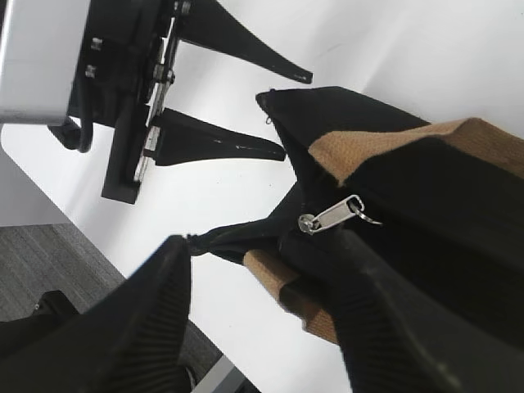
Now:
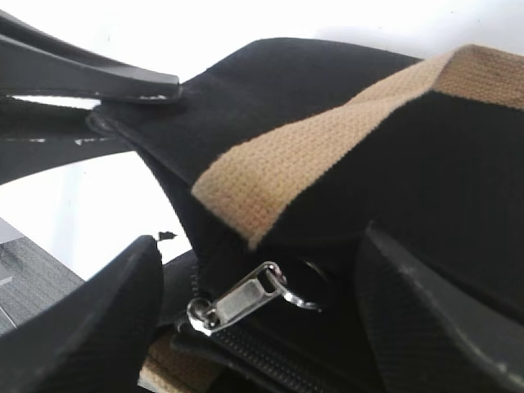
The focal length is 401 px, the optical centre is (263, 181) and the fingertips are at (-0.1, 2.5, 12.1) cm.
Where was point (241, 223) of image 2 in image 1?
[336, 170]
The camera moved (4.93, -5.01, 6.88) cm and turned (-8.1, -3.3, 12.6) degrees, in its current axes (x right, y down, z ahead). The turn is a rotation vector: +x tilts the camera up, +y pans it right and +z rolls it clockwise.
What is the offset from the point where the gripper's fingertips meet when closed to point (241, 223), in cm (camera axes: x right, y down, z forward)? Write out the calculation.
Same point in image 1: (336, 170)
Lens distortion: small
With the camera's turn undone = (336, 170) rotated by (8.1, 3.3, -12.6) degrees = (351, 94)
Shift in y = 94 - 223 = -129 px
Pixels from centre = 94 - 181 = -87 px
Depth = (focal length · move down - pixels from centre · move ahead) / shift = (401 · (-5.01) - (-87) · 6.88) / (-129) = (-2009.01 - (-598.56)) / (-129) = -1410.45 / (-129) = 10.9 cm
Right of the camera = (x - centre x) · depth / focal length = (241 - 263) · 10.9 / 401 = -0.6 cm
Down from the camera = (y - centre y) · depth / focal length = (223 - 181) · 10.9 / 401 = 1.1 cm
Offset = (right, down, depth) - fingertips = (-0.6, 1.1, 10.9) - (-0.1, 2.5, 12.1) = (-0.5, -1.4, -1.2) cm
Between the fingers? maybe
